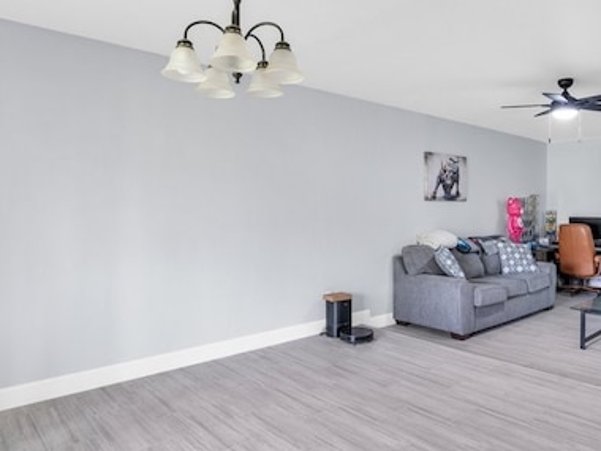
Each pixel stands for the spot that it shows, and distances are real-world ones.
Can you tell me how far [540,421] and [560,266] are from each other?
439 centimetres

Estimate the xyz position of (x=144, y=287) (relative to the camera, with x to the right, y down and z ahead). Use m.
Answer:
(-1.13, 0.45, 3.58)

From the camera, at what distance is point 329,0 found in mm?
2520

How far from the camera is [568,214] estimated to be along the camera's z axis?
714 centimetres

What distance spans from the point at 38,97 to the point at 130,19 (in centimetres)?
80

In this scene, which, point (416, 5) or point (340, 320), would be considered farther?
point (340, 320)

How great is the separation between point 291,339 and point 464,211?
306cm

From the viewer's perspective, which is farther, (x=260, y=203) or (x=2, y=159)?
(x=260, y=203)

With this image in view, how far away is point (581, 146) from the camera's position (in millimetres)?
6929

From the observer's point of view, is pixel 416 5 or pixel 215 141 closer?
pixel 416 5

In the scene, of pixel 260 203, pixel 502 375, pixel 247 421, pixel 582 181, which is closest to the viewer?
pixel 247 421

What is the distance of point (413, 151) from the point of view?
532cm

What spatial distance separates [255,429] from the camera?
107 inches

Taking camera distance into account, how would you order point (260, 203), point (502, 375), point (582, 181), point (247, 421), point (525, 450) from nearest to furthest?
point (525, 450) → point (247, 421) → point (502, 375) → point (260, 203) → point (582, 181)

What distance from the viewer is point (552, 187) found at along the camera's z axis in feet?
24.2

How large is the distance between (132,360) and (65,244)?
96cm

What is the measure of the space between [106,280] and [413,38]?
274 cm

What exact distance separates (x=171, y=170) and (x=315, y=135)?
147 centimetres

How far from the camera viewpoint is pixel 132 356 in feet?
11.7

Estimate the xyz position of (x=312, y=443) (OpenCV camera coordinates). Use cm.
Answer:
(8, 118, 252)

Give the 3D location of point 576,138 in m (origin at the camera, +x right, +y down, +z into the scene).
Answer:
(4.38, -1.38, 6.73)

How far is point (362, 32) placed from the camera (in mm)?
2969

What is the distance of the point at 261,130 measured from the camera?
13.4 ft
